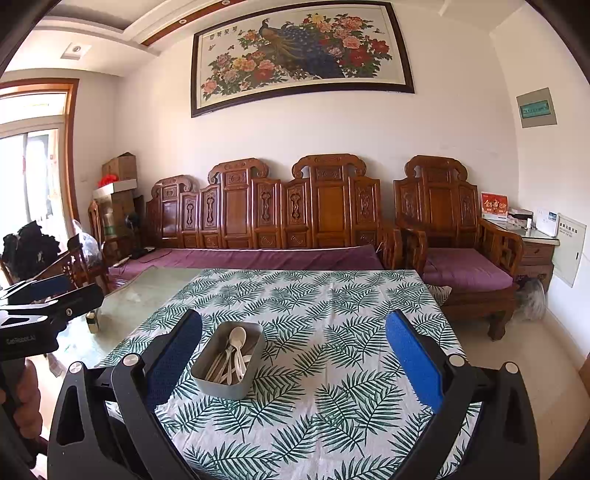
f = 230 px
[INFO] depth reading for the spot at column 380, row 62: 45.9 in.
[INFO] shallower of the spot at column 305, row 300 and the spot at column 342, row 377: The spot at column 342, row 377.
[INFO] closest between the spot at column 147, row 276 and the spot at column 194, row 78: The spot at column 147, row 276.
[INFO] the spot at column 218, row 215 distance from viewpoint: 68.5 in.
